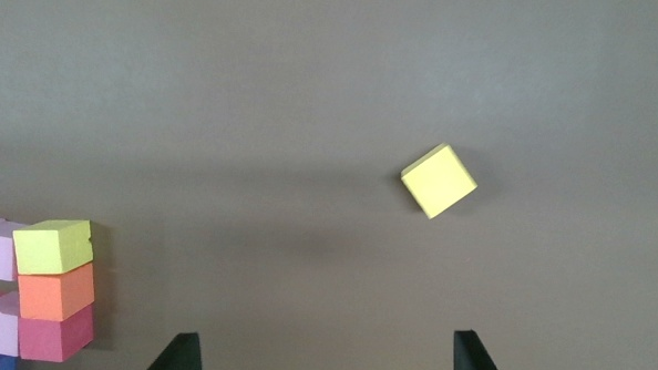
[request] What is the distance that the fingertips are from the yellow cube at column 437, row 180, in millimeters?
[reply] Distance is 354 millimeters.
